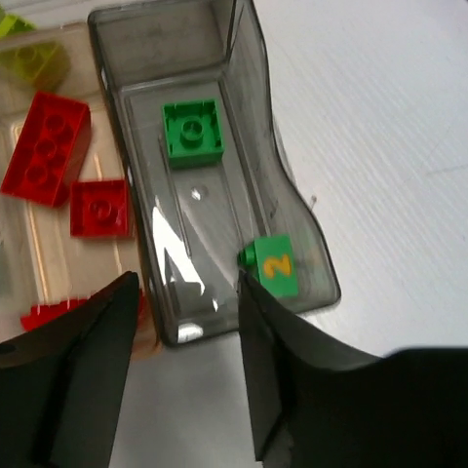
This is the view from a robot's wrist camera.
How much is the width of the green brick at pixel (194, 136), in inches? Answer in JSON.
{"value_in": 1.3}
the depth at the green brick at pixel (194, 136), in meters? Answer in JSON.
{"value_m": 0.223}
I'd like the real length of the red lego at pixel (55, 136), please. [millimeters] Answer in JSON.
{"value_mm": 62}
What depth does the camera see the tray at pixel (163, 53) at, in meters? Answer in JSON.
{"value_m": 0.219}
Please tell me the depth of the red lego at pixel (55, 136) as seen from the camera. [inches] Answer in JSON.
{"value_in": 8.5}
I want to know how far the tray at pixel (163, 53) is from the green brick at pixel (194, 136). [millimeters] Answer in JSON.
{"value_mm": 51}
